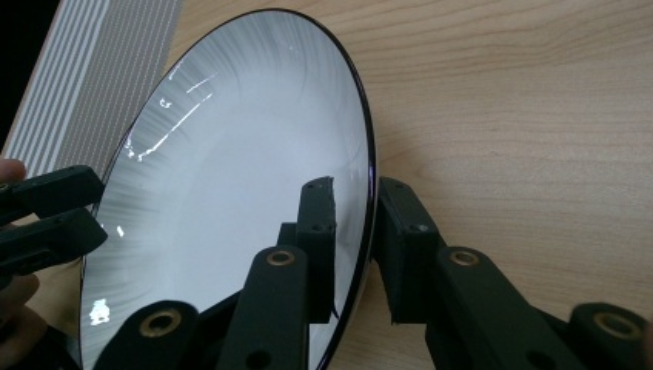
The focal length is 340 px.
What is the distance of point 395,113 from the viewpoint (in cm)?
16.4

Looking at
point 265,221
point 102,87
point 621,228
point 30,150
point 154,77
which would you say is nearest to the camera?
point 621,228

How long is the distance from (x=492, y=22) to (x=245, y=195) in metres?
0.145

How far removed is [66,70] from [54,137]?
0.309ft

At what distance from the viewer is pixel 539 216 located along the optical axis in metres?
0.123

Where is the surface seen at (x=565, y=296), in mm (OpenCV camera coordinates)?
(82, 38, 113)

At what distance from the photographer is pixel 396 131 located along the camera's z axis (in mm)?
161

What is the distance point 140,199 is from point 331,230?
0.550ft

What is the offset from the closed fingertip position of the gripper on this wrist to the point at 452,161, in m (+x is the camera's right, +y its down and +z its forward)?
(0.046, -0.017, 0.032)

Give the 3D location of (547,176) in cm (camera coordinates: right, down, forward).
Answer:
(8.3, -0.3, 12.5)

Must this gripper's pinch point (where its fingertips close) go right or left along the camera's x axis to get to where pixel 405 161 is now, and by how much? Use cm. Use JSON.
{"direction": "right", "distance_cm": 2.8}

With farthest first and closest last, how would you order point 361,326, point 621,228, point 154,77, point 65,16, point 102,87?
point 65,16, point 102,87, point 154,77, point 361,326, point 621,228

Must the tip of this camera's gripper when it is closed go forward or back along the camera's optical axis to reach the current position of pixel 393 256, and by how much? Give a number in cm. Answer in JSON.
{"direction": "back", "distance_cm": 3.5}

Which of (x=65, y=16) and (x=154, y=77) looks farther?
(x=65, y=16)

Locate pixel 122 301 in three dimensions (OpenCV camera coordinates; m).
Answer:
(-0.109, 0.063, 0.179)

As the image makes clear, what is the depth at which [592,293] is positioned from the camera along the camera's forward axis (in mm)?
110

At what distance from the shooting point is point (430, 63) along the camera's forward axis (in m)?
0.162

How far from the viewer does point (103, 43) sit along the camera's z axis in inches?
14.26

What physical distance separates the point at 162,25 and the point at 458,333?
348 millimetres

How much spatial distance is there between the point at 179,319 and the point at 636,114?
154mm

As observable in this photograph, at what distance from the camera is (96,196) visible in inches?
7.58

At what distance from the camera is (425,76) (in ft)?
0.529

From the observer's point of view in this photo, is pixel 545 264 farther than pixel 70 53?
No

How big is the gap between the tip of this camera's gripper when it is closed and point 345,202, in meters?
0.003

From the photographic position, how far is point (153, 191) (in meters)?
0.201

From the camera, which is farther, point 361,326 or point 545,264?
point 361,326

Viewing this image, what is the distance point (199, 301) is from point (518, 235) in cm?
15.6
